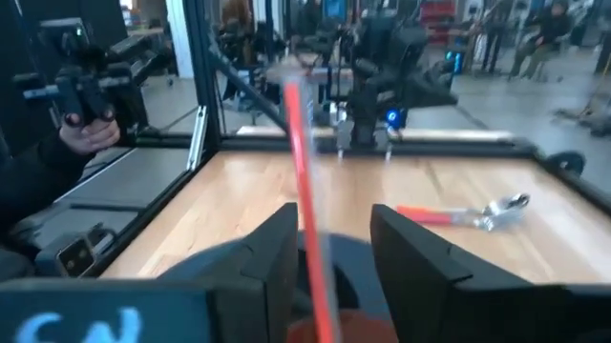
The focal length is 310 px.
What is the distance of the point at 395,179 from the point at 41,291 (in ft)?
1.799

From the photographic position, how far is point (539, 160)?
1.886ft

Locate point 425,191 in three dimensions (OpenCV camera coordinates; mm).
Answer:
(202, 36, 510)

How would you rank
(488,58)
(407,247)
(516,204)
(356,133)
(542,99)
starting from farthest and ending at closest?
(488,58) → (542,99) → (356,133) → (516,204) → (407,247)

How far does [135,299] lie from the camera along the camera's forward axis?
33 mm

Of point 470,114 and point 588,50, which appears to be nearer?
point 470,114

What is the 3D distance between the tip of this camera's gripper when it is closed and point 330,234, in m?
0.305

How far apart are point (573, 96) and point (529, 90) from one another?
1.376ft

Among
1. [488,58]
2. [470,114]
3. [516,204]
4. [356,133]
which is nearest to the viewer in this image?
[516,204]

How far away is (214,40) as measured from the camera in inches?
24.35

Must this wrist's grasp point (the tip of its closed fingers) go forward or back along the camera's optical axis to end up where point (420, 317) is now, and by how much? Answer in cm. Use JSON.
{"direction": "back", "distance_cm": 3.9}

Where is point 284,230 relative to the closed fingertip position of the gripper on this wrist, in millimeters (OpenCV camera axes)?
(-16, -3, -28)

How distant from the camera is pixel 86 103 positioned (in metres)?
0.522

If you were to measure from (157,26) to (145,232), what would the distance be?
4029 mm

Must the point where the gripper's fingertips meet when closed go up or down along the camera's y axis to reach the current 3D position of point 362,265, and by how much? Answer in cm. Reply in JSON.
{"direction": "down", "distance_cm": 9.4}

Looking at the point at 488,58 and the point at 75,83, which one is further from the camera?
the point at 488,58

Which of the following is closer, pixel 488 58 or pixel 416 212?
pixel 416 212

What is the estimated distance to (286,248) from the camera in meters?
0.079

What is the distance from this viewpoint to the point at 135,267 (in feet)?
1.223

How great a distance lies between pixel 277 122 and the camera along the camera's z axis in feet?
2.213

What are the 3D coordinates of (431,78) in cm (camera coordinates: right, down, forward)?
(20.1, -14.2, 48.0)

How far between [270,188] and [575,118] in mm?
3329

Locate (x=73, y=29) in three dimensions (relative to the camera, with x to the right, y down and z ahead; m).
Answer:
(-0.405, -0.247, 0.537)

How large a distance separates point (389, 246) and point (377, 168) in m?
0.519

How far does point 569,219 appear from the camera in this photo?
0.424 meters

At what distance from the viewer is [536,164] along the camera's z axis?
58.0 centimetres

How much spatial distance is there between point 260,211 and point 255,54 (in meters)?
1.533
